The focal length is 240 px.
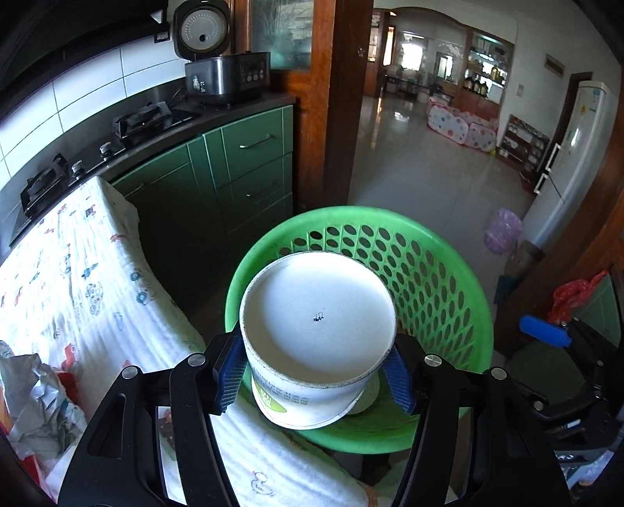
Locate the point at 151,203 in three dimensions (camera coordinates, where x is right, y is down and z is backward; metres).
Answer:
(-0.466, -0.139, -0.567)

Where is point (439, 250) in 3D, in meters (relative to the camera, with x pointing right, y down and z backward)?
(0.155, -0.002, -0.269)

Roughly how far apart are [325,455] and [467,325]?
20.0 cm

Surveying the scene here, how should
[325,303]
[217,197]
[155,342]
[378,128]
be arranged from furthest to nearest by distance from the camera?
[378,128] > [217,197] > [155,342] > [325,303]

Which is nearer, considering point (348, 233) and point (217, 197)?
point (348, 233)

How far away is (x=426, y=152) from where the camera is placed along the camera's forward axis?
2332 mm

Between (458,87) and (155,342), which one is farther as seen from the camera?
(458,87)

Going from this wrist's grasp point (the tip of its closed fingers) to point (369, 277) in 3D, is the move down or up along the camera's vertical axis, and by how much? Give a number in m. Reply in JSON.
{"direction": "up", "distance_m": 0.026}

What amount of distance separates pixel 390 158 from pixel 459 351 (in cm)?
220.8

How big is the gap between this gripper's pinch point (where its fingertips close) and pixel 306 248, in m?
0.178

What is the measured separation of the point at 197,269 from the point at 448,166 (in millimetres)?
2474

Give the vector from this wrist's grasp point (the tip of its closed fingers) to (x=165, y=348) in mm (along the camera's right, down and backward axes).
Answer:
(-118, 42, -23)

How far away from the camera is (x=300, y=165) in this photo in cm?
102.8

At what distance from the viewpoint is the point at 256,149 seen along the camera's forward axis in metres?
0.793

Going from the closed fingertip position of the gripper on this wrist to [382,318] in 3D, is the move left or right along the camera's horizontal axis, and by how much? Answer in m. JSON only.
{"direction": "right", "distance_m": 0.022}

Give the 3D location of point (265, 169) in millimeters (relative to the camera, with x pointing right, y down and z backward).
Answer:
(-188, -323, -888)

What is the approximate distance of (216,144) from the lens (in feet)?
2.145

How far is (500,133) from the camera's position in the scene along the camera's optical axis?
8.219ft

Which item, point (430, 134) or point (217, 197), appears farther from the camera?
point (430, 134)

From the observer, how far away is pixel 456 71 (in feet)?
9.971

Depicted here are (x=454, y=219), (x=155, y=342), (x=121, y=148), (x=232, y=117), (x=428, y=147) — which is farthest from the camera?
(x=428, y=147)

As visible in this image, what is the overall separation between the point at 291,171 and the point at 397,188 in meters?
1.045

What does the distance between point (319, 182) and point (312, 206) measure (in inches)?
6.07

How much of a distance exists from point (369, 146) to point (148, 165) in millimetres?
2205

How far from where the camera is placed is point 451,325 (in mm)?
251

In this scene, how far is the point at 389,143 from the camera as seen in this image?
7.762 ft

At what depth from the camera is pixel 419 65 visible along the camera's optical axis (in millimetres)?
3683
